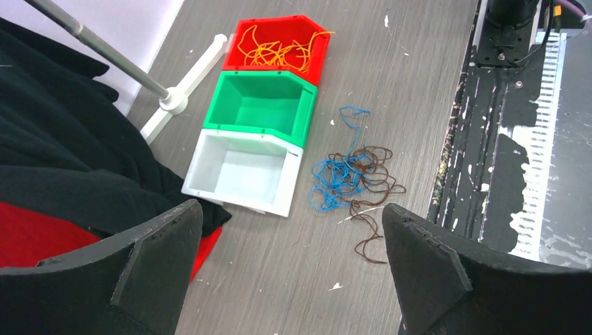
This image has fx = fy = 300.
The depth offset of point (528, 71) relative to point (489, 268) is 40.2 centimeters.
The depth offset of point (578, 19) relative to point (19, 197) is 22.9 centimeters.
The real-world distance between point (544, 205) and point (578, 19) is approximately 30.9 centimeters.
Straight-line distance, point (528, 71) to point (291, 315): 53.4 centimeters.
In camera coordinates, point (291, 315) has a depth of 46.8 centimeters.
In this image, the depth of point (460, 221) is roughly 43.5 centimeters.
